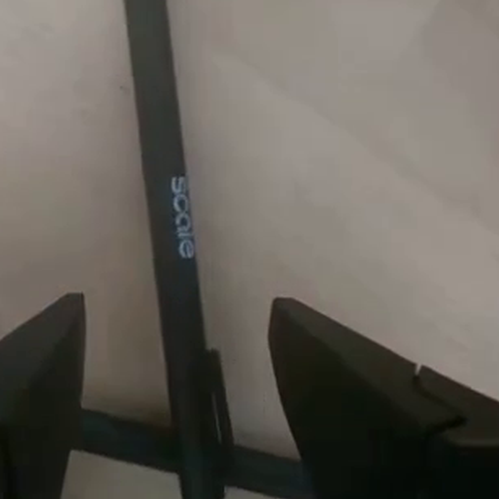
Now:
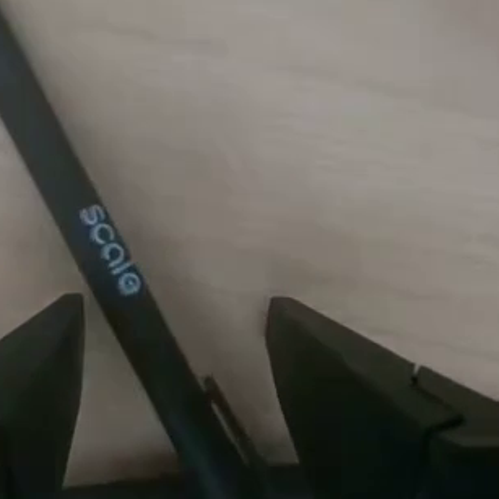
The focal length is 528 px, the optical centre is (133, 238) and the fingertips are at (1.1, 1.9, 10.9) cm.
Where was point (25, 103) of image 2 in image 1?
[162, 85]
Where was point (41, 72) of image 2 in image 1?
[176, 68]
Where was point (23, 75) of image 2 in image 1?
[167, 64]
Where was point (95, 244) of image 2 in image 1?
[173, 210]
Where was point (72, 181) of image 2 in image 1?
[172, 154]
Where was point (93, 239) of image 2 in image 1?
[173, 205]
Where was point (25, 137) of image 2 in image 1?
[147, 112]
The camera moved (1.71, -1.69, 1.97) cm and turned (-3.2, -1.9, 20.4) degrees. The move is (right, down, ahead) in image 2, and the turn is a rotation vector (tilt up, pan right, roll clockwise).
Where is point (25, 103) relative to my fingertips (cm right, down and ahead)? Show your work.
Same point in image 1: (162, 85)
Lens distortion: small
With the camera's turn undone = (162, 85) rotated by (3.2, 1.9, -20.4) degrees = (118, 49)
Shift in x = 118 − 25 = 93 px
Pixels from centre = 118 − 133 = -15 px
Depth = (focal length × move right − pixels from centre × move ahead) ÷ shift = (528 × 1.71 − (-15) × 1.97) ÷ 93 = (902.88 − (-29.55)) ÷ 93 = 932.43 ÷ 93 = 10.0 cm
Right of the camera = (x − centre x) × depth ÷ focal length = (25 − 133) × 10.0 ÷ 528 = -2.0 cm
Down from the camera = (y − centre y) × depth ÷ focal length = (103 − 238) × 10.0 ÷ 528 = -2.6 cm
Offset = (right, down, depth) − fingertips = (-2.0, -2.6, 10.0) − (1.1, 1.9, 10.9) = (-3.1, -4.5, -0.9) cm
Between the fingers? no
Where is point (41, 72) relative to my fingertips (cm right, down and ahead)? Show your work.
Same point in image 1: (176, 68)
Lens distortion: small
With the camera's turn undone = (176, 68) rotated by (3.2, 1.9, -20.4) degrees = (126, 28)
Shift in x = 126 − 41 = 85 px
Pixels from centre = 126 − 133 = -7 px
Depth = (focal length × move right − pixels from centre × move ahead) ÷ shift = (528 × 1.71 − (-7) × 1.97) ÷ 85 = (902.88 − (-13.79)) ÷ 85 = 916.67 ÷ 85 = 10.8 cm
Right of the camera = (x − centre x) × depth ÷ focal length = (41 − 133) × 10.8 ÷ 528 = -1.9 cm
Down from the camera = (y − centre y) × depth ÷ focal length = (72 − 238) × 10.8 ÷ 528 = -3.4 cm
Offset = (right, down, depth) − fingertips = (-1.9, -3.4, 10.8) − (1.1, 1.9, 10.9) = (-3.0, -5.3, -0.1) cm
Between the fingers? no
